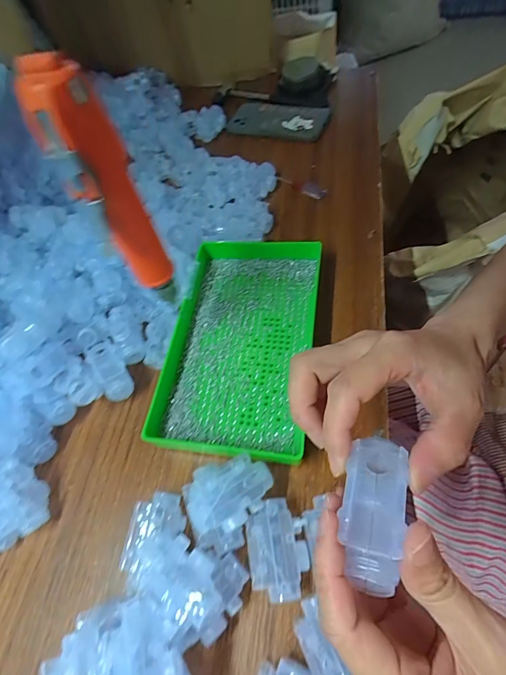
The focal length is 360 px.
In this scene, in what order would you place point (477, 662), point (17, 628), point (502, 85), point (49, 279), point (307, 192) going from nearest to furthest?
1. point (477, 662)
2. point (17, 628)
3. point (49, 279)
4. point (307, 192)
5. point (502, 85)

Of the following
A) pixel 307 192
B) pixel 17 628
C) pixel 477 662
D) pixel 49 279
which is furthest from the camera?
pixel 307 192

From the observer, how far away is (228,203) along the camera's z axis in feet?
1.63

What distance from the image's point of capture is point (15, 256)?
0.46m

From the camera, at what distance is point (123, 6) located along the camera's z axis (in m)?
0.57

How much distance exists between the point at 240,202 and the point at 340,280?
0.596 feet

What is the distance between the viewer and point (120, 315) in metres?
0.42

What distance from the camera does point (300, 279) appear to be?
1.388ft

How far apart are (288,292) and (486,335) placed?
0.719 ft

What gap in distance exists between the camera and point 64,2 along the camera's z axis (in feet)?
2.22

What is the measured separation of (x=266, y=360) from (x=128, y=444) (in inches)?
6.58

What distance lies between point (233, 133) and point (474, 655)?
66.3 centimetres

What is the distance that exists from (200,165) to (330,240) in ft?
0.76

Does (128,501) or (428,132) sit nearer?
(128,501)

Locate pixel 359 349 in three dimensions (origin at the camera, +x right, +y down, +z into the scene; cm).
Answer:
(6.3, 0.7, 21.5)

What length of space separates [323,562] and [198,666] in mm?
207

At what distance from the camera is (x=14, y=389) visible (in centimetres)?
35.0

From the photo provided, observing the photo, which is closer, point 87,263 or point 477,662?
point 477,662

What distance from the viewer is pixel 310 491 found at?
1.071ft

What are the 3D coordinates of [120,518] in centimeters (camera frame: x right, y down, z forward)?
(-12.4, 17.0, 34.0)

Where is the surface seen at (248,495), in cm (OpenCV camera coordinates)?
(-0.3, 12.7, 29.2)

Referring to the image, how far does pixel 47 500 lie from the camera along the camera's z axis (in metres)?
0.35

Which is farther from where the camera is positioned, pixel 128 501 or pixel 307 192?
pixel 307 192
